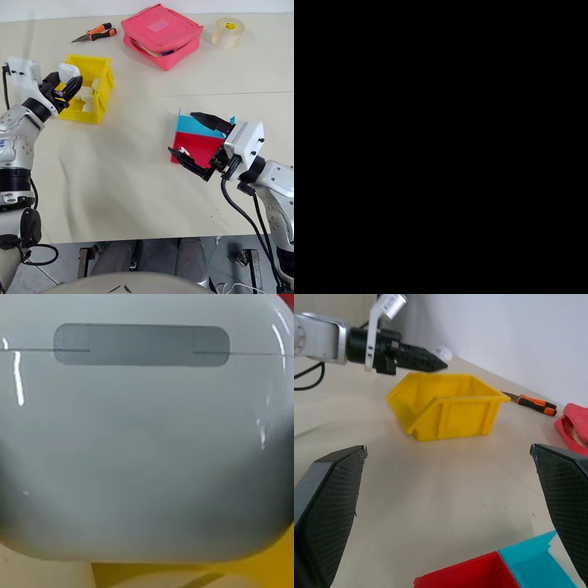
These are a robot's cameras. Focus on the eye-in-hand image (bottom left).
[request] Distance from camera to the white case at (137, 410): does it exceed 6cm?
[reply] Yes
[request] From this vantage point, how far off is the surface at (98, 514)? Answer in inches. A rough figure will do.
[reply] It's roughly 3in from the lens.
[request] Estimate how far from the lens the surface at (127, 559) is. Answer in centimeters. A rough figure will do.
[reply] It's roughly 9cm from the lens.
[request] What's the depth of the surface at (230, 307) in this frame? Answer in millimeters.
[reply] It's 88mm away.
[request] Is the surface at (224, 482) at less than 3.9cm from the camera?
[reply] No
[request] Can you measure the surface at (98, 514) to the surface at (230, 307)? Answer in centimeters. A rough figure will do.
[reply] Looks like 4cm.
